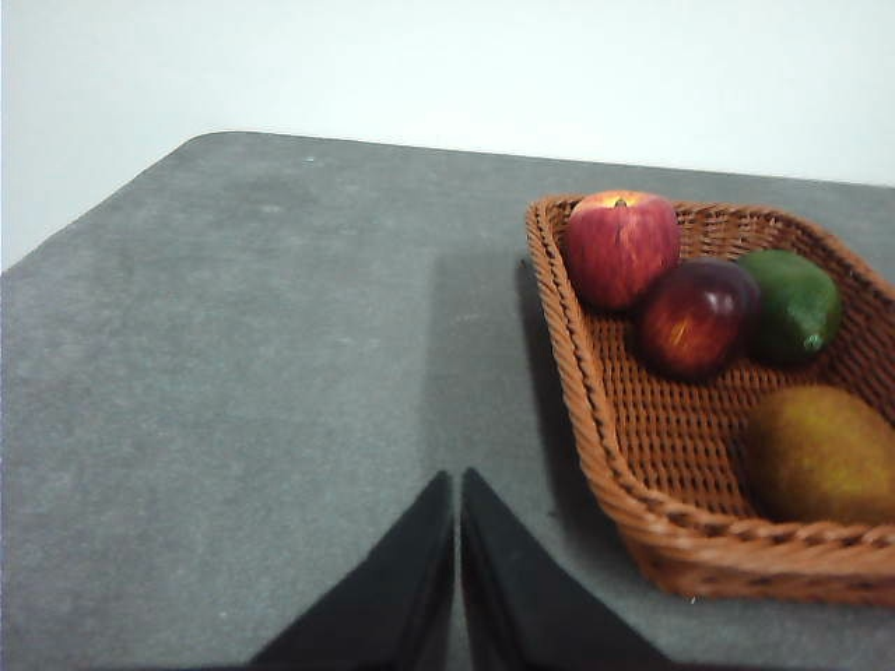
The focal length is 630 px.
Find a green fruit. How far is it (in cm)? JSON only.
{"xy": [792, 304], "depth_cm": 33.9}
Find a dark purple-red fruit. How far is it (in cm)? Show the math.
Location: (697, 319)
Edge pixels: (650, 364), (745, 269)
Span in pixels = √((745 − 650)² + (364 − 269)²) = 134 px
True span ≈ 6.8 cm
Distance = focal length × true span / span in pixels = 630 × 6.8 / 134 = 32.0 cm
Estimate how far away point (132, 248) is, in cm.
44.5
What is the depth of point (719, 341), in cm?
32.1
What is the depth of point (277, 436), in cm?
29.8
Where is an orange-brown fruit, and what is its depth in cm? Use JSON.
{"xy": [822, 453], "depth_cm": 24.1}
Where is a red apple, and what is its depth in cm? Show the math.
Location: (621, 246)
Edge pixels: (614, 190), (633, 304)
Span in pixels = √((633 − 614)² + (304 − 190)²) = 116 px
True span ≈ 7.1 cm
Distance = focal length × true span / span in pixels = 630 × 7.1 / 116 = 38.6 cm
